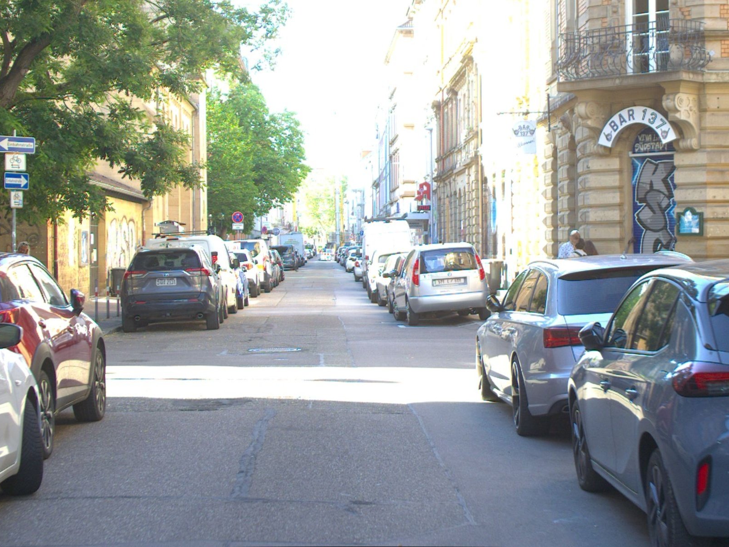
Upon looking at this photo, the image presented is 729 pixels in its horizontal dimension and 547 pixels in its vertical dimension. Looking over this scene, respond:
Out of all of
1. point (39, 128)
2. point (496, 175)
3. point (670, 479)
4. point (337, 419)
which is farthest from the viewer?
point (496, 175)

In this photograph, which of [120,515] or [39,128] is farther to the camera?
[39,128]

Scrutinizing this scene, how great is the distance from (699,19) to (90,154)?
1196 centimetres

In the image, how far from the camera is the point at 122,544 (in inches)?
321

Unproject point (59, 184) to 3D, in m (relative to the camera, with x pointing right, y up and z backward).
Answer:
(-6.02, 1.73, -30.76)

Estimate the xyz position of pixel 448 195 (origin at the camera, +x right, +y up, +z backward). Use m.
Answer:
(4.13, 3.80, -76.79)

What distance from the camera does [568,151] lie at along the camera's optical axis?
37520mm

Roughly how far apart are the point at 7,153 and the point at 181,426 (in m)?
18.1

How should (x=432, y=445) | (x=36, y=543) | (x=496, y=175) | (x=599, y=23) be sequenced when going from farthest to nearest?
(x=496, y=175), (x=599, y=23), (x=432, y=445), (x=36, y=543)

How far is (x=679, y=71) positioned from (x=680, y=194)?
2375mm

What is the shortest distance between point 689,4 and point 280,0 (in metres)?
10.0

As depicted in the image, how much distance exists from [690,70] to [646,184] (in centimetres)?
262

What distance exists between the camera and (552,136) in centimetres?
3495

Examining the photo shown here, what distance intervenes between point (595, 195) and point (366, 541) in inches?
974

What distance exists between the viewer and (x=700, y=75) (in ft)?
94.2

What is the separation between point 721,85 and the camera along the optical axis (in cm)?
2937

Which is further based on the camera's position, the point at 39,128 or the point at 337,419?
the point at 39,128

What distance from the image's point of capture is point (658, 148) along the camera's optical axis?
30.8 metres

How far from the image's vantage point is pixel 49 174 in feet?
100.0

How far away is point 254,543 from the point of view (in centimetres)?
804

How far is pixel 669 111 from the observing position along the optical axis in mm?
29782

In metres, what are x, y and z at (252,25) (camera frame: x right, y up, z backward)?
(-2.73, 6.00, -38.07)

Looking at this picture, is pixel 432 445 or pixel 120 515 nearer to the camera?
pixel 120 515
